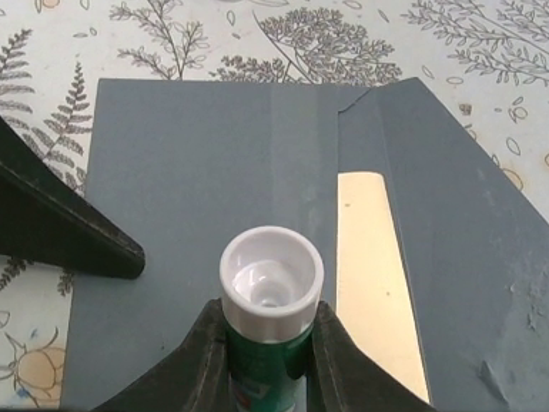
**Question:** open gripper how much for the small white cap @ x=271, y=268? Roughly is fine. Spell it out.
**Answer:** two centimetres

